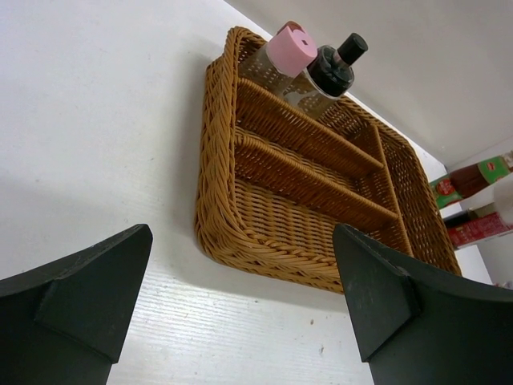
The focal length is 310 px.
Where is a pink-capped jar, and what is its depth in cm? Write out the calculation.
Location: (282, 59)
Endpoints: (256, 83), (306, 32)
Size in pixels = √((306 − 256)² + (83 − 32)²) = 71 px
True size ≈ 7.5 cm
Depth = focal length × true size ÷ size in pixels = 310 × 7.5 ÷ 71 = 32.7 cm
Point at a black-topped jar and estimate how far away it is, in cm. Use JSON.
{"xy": [314, 91], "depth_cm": 35.9}
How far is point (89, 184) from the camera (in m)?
0.244
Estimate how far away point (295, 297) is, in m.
0.316
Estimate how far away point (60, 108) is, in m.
0.258
